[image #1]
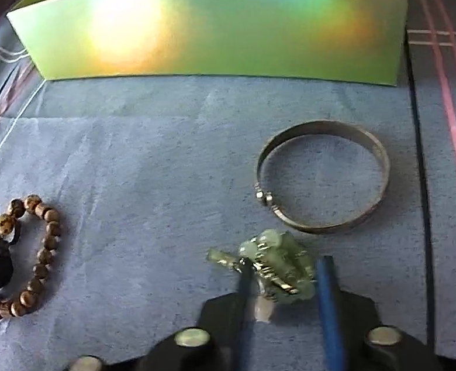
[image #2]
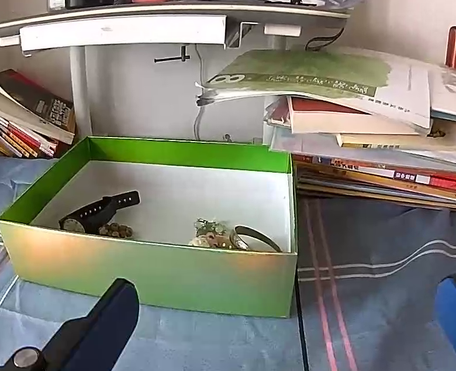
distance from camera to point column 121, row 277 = 288 millimetres
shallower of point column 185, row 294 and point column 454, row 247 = point column 185, row 294
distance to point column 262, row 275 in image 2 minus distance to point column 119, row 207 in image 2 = -165 millimetres
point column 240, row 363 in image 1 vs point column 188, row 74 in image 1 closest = point column 240, row 363 in image 1
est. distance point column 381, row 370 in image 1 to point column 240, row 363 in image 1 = 32 millimetres
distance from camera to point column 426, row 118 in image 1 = 164 millimetres
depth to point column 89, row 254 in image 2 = 280 millimetres
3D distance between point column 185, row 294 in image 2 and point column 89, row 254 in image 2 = 86 millimetres
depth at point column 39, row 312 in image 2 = 287 millimetres
